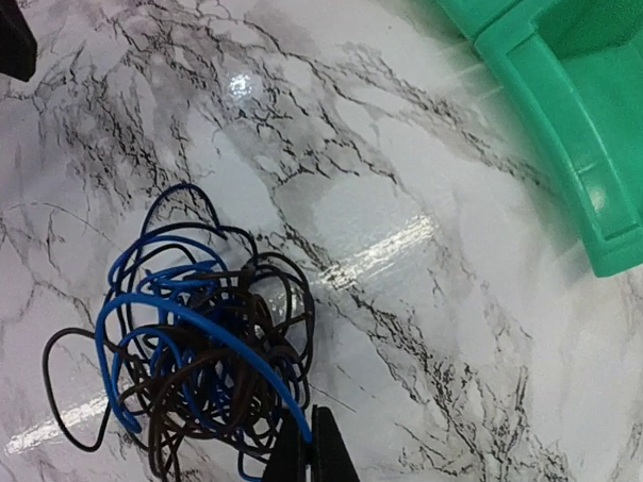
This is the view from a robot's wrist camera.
In camera coordinates, the spot at <346, 206> has a depth of 15.7 cm.
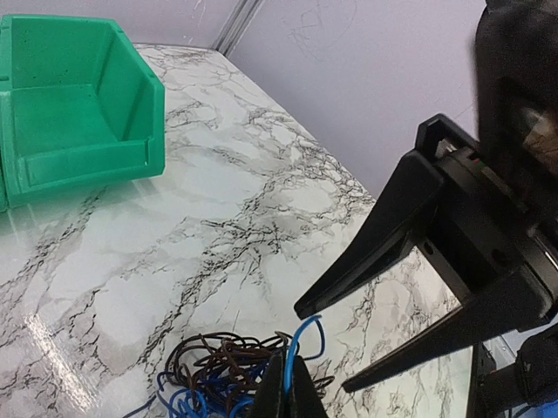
In camera coordinates, the spot at <119, 111> has a depth of 22.2 cm.
